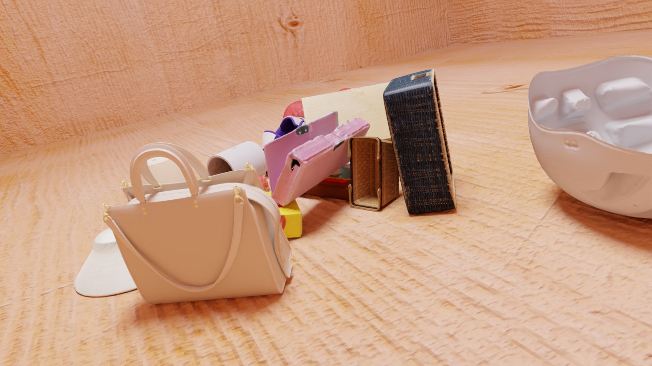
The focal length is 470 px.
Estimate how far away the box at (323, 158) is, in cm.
75.7
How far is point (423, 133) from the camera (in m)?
0.665
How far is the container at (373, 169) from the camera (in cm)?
74.3
